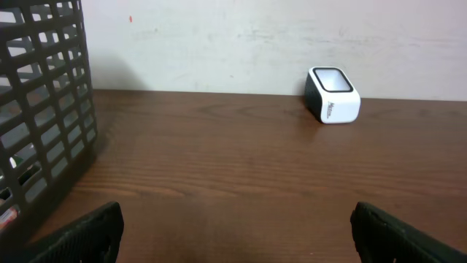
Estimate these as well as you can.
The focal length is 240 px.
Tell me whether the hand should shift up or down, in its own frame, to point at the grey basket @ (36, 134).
Shift down.
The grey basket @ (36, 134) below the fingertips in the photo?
No.
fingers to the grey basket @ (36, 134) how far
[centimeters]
I estimate 23.6 centimeters.
